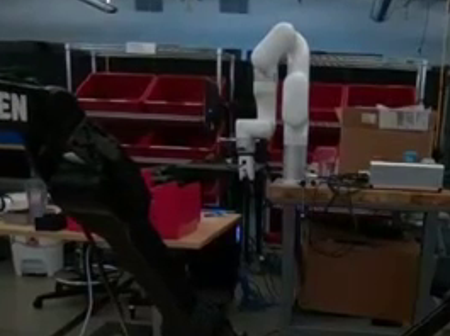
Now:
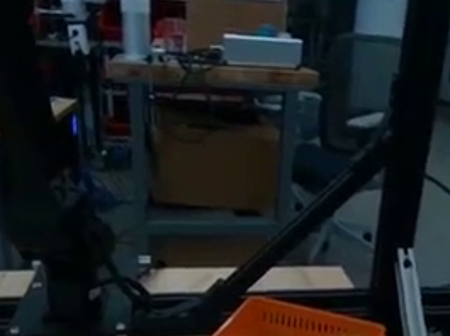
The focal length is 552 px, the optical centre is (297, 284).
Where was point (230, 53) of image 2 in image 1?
[375, 178]
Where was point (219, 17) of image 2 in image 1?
[369, 146]
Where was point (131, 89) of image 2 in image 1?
[285, 208]
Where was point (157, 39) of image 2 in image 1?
[313, 164]
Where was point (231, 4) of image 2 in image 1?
[381, 134]
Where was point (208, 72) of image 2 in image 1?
[354, 194]
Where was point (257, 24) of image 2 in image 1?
[403, 152]
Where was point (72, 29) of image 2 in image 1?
[242, 159]
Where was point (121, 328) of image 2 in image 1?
out of view
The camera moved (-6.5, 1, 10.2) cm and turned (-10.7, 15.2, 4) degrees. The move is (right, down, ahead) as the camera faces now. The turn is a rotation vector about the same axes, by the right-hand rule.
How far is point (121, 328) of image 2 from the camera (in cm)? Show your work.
In image 1: out of view, so can't triangulate
Estimated depth ≈ 62.8 cm
